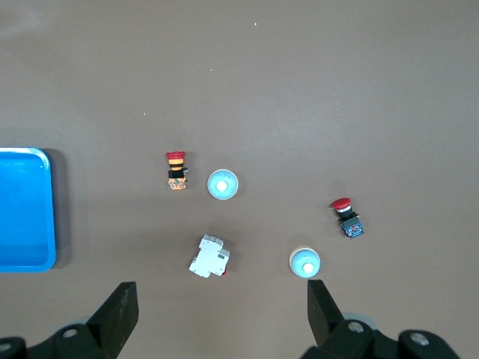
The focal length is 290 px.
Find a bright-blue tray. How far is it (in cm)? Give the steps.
Position in the image: (27, 229)
Edge pixels: (28, 148), (28, 271)
Apparent size = 271 - 148 = 123 px
True size ~ 26.2 cm
Distance = focal length * true size / apparent size = 290 * 26.2 / 123 = 61.8 cm
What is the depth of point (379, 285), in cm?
62.5
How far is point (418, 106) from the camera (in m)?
0.589
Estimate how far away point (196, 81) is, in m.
0.596
